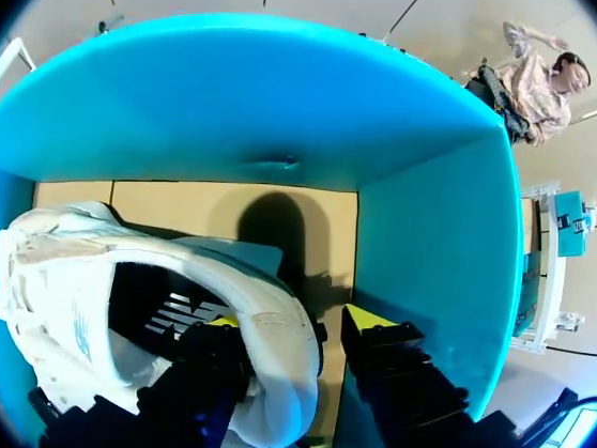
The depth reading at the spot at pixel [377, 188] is 6.1 inches.
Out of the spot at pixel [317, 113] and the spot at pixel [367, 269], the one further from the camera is the spot at pixel [367, 269].
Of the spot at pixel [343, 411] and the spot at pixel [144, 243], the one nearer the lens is the spot at pixel [144, 243].
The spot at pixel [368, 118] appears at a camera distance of 2.8 inches.
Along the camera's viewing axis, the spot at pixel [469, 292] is 2.8 inches out.
